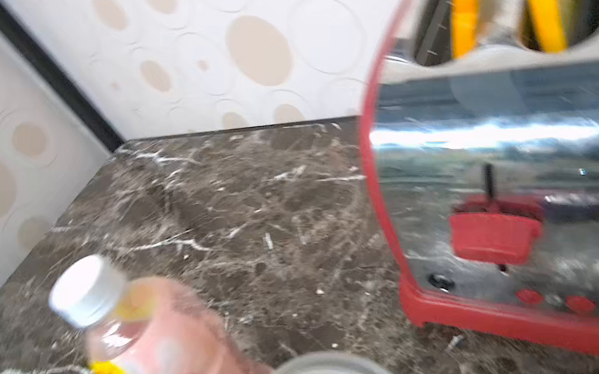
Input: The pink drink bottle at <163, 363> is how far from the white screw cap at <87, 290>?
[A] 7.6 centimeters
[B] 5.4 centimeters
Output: [B] 5.4 centimeters
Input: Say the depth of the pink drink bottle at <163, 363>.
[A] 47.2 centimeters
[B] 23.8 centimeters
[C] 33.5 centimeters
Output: [B] 23.8 centimeters
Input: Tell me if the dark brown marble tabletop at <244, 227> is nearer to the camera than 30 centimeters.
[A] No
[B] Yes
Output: [A] No
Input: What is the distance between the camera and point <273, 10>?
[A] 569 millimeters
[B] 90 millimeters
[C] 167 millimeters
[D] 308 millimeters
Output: [A] 569 millimeters
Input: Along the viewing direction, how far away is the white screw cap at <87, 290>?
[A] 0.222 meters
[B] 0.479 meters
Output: [A] 0.222 meters
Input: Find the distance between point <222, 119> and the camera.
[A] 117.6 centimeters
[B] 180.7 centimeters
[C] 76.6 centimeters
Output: [C] 76.6 centimeters
